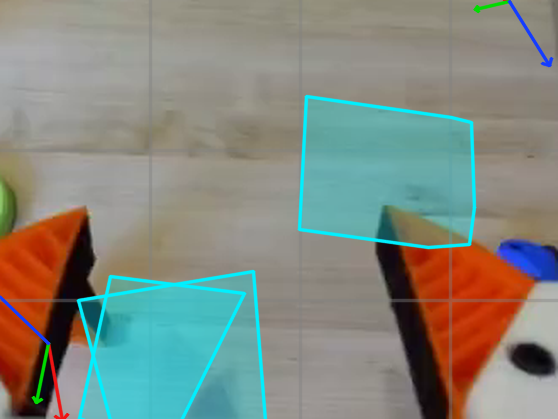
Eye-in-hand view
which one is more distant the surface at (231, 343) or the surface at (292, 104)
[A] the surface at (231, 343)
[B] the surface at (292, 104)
B
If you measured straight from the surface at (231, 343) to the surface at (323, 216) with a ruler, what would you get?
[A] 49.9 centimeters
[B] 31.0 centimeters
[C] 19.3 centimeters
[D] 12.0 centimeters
D
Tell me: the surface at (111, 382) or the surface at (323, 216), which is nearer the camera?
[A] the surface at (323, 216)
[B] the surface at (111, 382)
B
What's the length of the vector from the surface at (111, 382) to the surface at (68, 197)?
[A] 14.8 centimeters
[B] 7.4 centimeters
A
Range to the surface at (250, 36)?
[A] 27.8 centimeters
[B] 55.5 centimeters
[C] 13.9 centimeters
B
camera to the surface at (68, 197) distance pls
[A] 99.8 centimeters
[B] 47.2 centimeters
B
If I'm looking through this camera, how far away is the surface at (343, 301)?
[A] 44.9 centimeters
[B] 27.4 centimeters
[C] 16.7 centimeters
A
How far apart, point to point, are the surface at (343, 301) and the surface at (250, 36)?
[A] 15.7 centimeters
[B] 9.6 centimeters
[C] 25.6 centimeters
C
